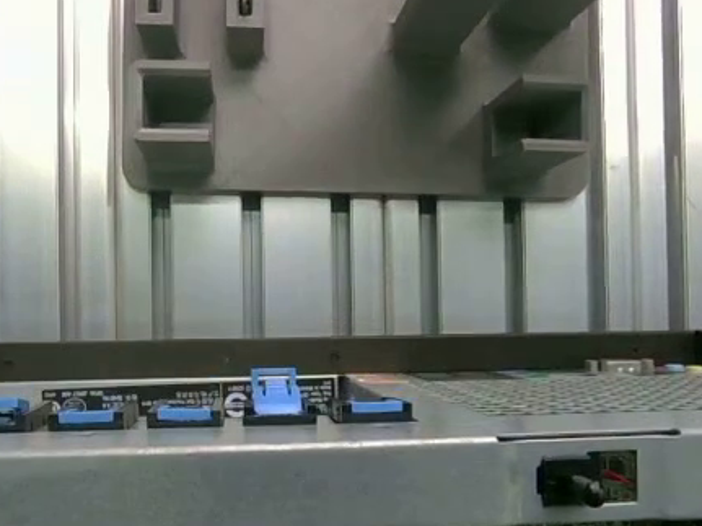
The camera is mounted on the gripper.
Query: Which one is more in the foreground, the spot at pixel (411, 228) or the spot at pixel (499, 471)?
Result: spot at pixel (499, 471)
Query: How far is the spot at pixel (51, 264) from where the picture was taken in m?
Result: 0.266
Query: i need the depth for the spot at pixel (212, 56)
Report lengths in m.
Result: 0.282
